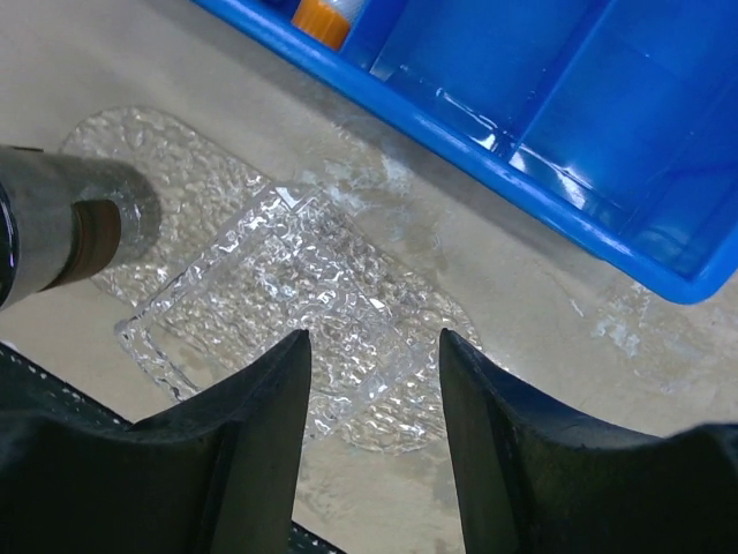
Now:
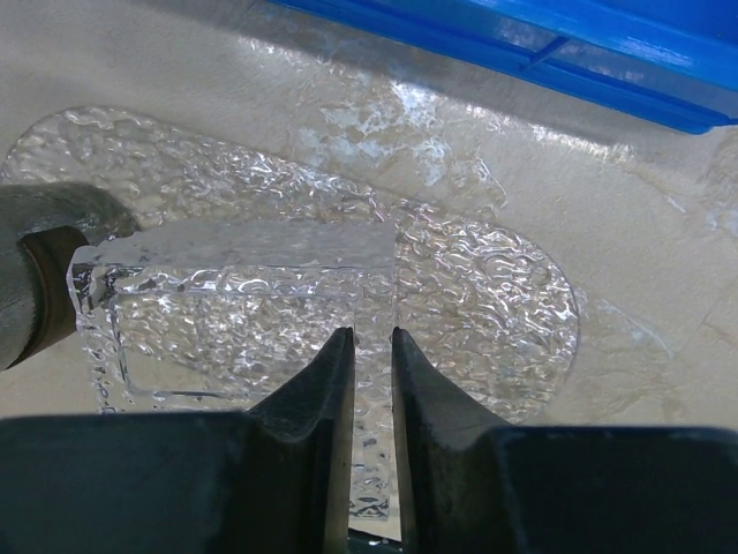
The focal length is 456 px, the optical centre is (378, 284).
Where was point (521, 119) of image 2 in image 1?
[474, 210]
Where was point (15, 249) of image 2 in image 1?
[68, 208]
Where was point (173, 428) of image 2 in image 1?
on the gripper
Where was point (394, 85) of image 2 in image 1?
[384, 159]
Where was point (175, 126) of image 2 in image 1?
[211, 142]
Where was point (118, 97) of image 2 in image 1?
[173, 108]
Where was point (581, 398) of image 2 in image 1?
hidden
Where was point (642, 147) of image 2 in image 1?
[561, 257]
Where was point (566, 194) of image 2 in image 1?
[495, 277]
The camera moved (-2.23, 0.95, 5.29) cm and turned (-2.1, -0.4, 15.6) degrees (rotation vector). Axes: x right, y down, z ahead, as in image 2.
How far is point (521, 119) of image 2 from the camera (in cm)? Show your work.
Match in image 1: (474, 210)
Lens distortion: small
Corrected for the turn = (474, 210) rotated by (2.1, 0.4, -15.6) degrees = (452, 169)
Parallax in x = 452 - 521 = -69 px
Pixels from centre = 452 - 378 = 74 px
Depth = (focal length * move right - pixels from centre * move ahead) / parallax = (456 * (-2.23) - 74 * 5.29) / (-69) = (-1016.88 - 391.46) / (-69) = -1408.34 / (-69) = 20.4 cm
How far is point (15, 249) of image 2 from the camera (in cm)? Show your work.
Match in image 1: (68, 208)
Lens distortion: small
Corrected for the turn = (68, 208) rotated by (2.1, 0.4, -15.6) degrees = (60, 277)
Parallax in x = 60 - 15 = 45 px
Pixels from centre = 60 - 378 = -318 px
Depth = (focal length * move right - pixels from centre * move ahead) / parallax = (456 * (-2.23) - (-318) * 5.29) / 45 = (-1016.88 - (-1682.22)) / 45 = 665.34 / 45 = 14.8 cm
